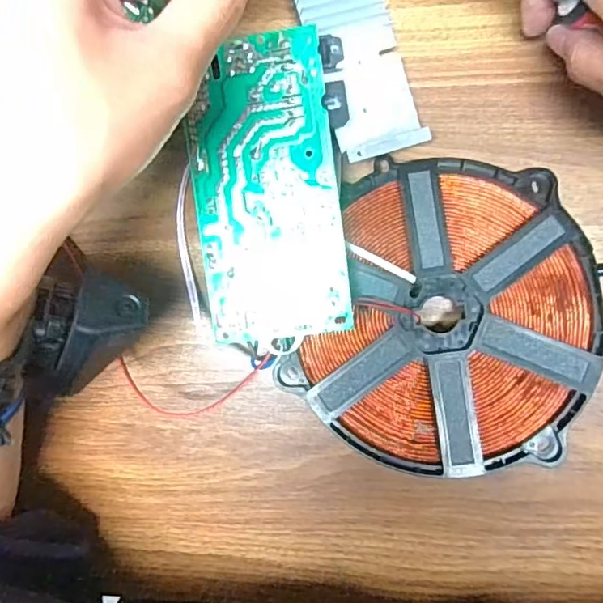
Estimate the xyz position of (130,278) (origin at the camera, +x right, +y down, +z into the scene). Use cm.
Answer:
(-10.4, -1.4, 33.3)

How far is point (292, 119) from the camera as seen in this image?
0.860 ft

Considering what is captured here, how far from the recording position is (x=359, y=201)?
0.984 feet

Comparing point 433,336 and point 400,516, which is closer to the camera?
point 433,336

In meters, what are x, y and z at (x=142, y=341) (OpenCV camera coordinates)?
(-0.096, 0.024, 0.330)

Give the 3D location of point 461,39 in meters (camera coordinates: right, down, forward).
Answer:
(0.085, -0.139, 0.293)

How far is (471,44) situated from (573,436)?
217 mm

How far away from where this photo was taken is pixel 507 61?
0.290 meters

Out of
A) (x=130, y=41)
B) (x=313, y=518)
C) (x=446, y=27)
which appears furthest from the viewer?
(x=313, y=518)

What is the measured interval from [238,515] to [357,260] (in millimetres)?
170

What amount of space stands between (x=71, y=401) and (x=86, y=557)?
9.1cm

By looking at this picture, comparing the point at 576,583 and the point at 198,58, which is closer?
the point at 198,58

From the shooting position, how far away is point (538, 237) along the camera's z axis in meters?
0.283

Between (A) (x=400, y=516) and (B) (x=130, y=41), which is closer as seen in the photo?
(B) (x=130, y=41)

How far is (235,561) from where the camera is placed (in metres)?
0.337

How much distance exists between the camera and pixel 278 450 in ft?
1.074

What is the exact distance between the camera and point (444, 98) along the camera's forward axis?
0.971ft

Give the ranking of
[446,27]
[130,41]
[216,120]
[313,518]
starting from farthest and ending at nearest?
[313,518]
[446,27]
[216,120]
[130,41]

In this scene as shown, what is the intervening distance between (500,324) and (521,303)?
0.016 meters

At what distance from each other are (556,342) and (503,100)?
129 mm

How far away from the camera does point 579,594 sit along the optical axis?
310 millimetres

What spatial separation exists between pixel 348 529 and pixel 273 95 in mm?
244

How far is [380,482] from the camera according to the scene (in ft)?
1.049
